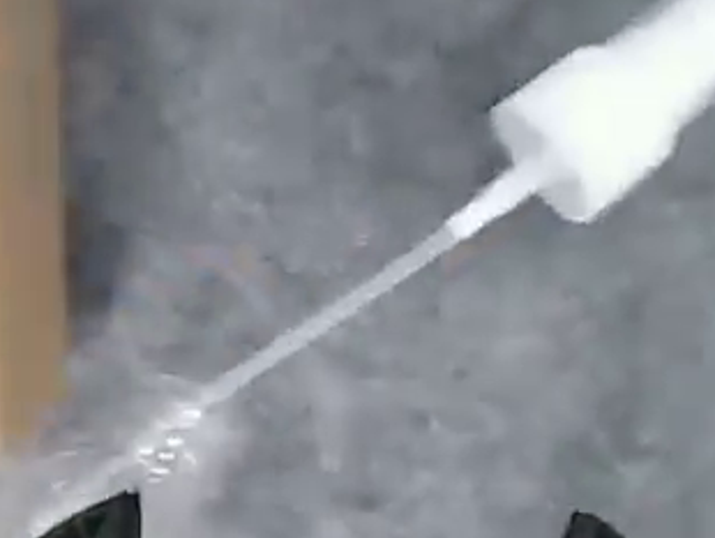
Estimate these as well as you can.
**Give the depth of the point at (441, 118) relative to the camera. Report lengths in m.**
0.183

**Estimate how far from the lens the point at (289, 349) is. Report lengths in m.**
0.185

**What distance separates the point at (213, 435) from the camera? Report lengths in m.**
0.186

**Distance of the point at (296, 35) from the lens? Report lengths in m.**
0.180

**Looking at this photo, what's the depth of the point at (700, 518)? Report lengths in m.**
0.195

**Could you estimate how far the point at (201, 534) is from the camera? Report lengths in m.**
0.188

